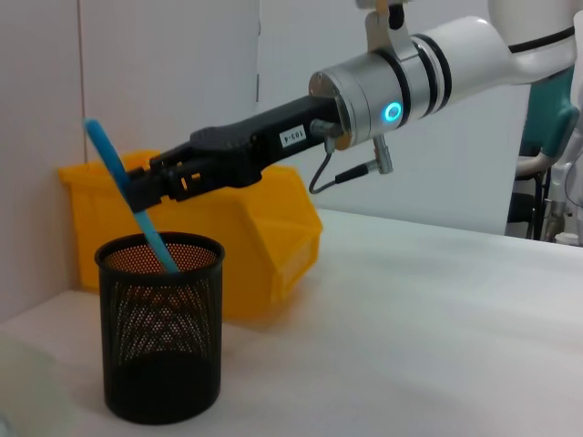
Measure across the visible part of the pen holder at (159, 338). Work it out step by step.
Real size ≈ 7.6 cm
Edges: (101, 328), (221, 328)
Size in pixels = 221 − 101 = 120 px
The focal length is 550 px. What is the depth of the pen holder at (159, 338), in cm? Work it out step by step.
Distance = focal length × real size / size in pixels = 550 × 7.6 / 120 = 34.8 cm
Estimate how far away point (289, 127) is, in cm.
34.7
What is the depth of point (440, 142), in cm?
81.5
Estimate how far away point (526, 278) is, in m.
0.640
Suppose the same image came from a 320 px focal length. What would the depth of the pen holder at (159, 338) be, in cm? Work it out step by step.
Distance = focal length × real size / size in pixels = 320 × 7.6 / 120 = 20.3 cm
